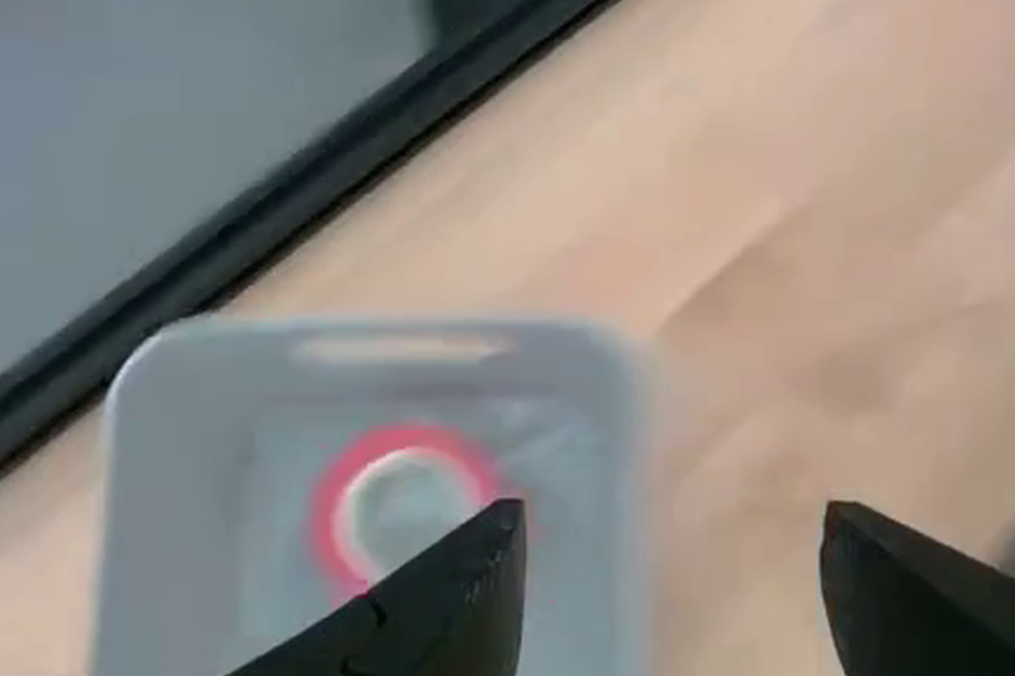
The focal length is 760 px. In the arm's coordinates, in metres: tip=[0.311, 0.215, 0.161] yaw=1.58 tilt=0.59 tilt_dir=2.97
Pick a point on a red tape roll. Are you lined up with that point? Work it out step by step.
Red tape roll: at (391, 504)
Spot straight below the gripper: (574, 549)
Error right in the picture ≈ -0.062 m
Error up in the picture ≈ 0.014 m
Picture right, in the arm's axes = (cos(yaw), sin(yaw)) = (cos(1.58), sin(1.58)) = (-0.009, 1.000)
Picture up, in the arm's axes = (-sin(yaw), cos(yaw)) = (-1.000, -0.009)
Move = error right × picture right + error up × picture up = -0.062 × (-0.009, 1.000) + 0.014 × (-1.000, -0.009) = (-0.013, -0.062) m
Target = tip + move = (0.311, 0.215) + (-0.013, -0.062) = (0.298, 0.153) m
Distance to move = √((-0.013)² + (-0.062)²) = 0.063 m
Lined up (within 0.02 m)? 0.063 ≥ 0.02, so no
